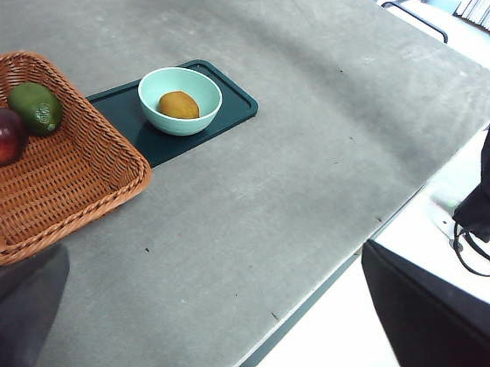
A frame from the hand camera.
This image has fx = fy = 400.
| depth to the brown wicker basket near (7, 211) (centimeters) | 45 |
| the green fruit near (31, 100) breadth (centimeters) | 5 |
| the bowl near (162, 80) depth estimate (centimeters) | 61 |
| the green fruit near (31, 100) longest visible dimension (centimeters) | 7 |
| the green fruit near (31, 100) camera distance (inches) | 20 |
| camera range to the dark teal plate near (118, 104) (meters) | 0.61 |
